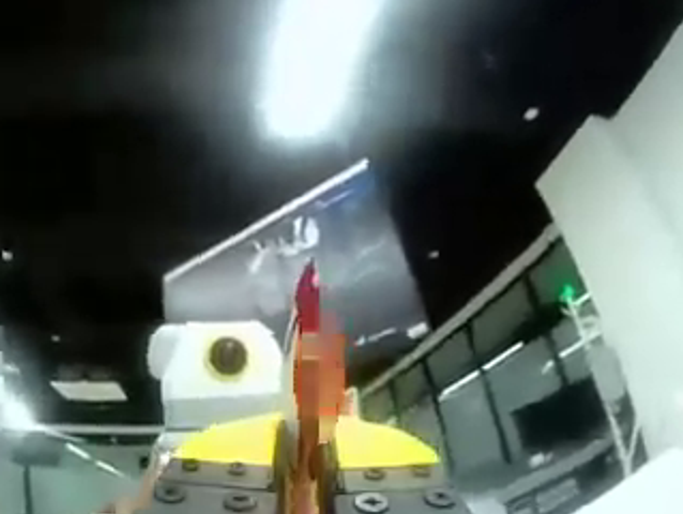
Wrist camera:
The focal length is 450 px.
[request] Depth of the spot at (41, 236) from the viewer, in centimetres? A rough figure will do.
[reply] 247 cm
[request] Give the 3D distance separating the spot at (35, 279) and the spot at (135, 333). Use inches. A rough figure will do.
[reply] 41 in
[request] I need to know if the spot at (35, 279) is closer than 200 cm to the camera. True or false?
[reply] false
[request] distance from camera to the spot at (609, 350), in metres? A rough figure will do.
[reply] 2.14 m
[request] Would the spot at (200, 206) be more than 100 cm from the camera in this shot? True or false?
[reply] true
